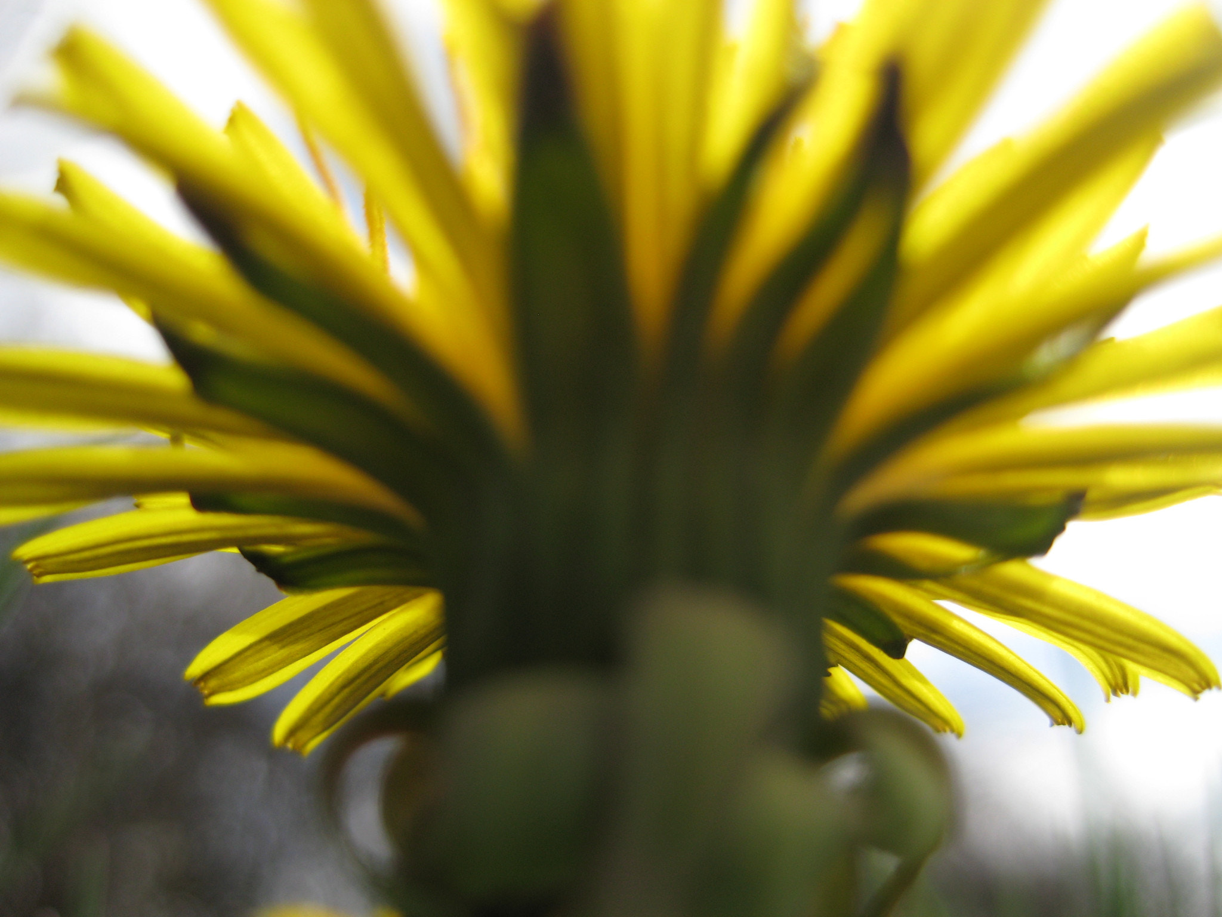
how big is the green sepal located at [566, 388] lengthwise
I need it in inches. approx. 0.5 inches
What's the grasp width for the green sepal located at [566, 388], in inches? approx. 0.1 inches
What distance separates the yellow ray floret located at [275, 214] from the camera, in inches? approx. 1.1 inches
Please tell me the depth of the green sepal located at [566, 388] as seen from the camera. I need it in inches. approx. 1.1 inches
If I drew a straight line from the green sepal located at [566, 388] to the yellow ray floret located at [275, 214], how long would it be, in inches? approx. 0.3 inches
